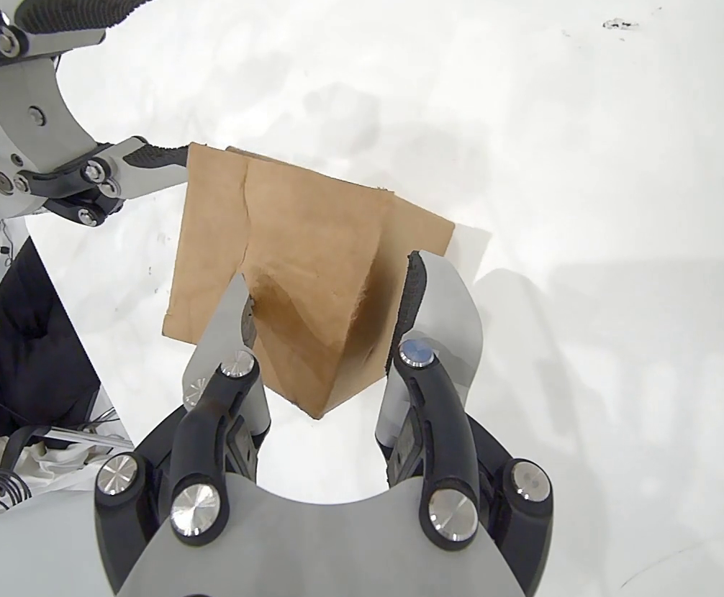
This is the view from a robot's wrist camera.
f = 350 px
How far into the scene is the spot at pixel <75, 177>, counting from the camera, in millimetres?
The camera is 128mm from the spot at pixel <75, 177>.

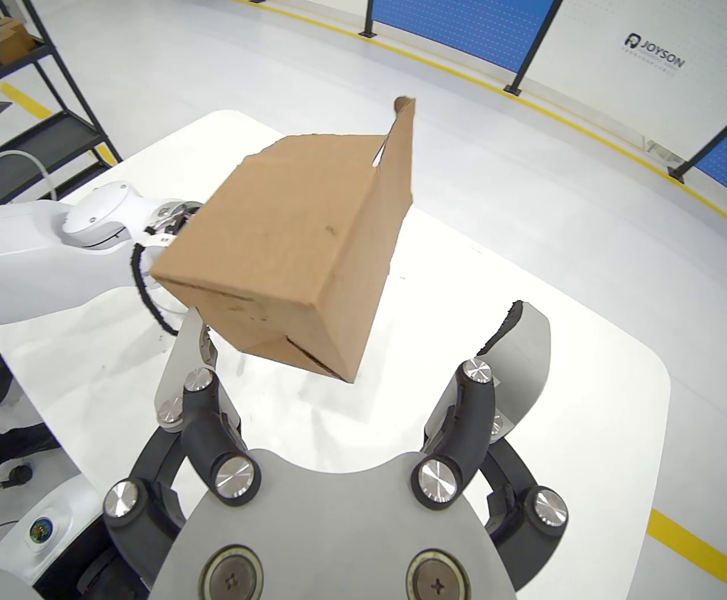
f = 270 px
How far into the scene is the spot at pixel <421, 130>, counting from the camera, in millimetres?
The camera is 1759mm from the spot at pixel <421, 130>.

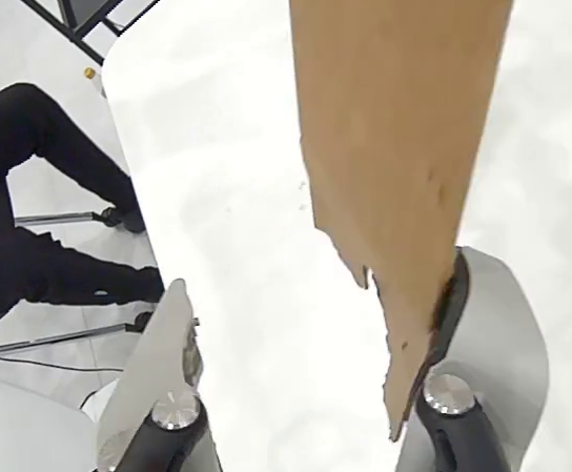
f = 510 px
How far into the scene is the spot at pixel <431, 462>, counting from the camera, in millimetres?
The camera is 79mm from the spot at pixel <431, 462>.

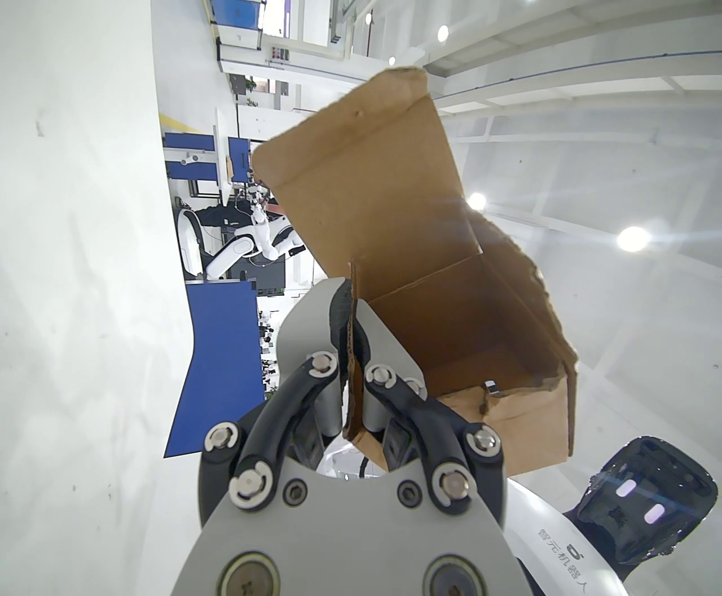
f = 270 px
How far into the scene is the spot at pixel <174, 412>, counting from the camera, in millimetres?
The camera is 385mm from the spot at pixel <174, 412>.

